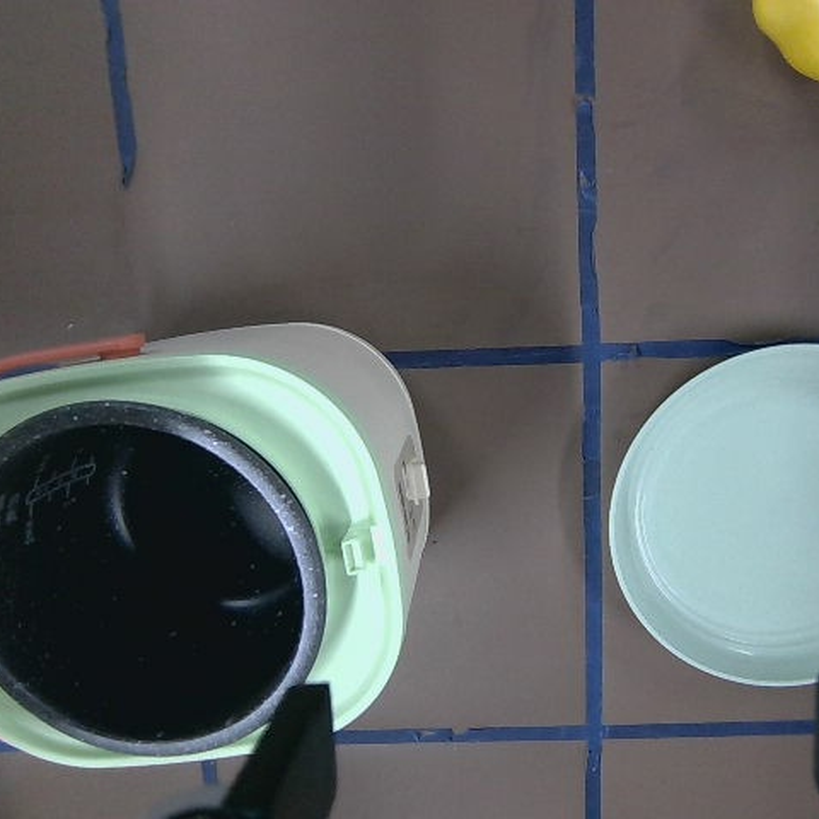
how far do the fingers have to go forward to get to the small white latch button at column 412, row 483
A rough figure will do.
approx. 20 cm
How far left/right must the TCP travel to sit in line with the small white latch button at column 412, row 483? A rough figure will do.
6 cm left
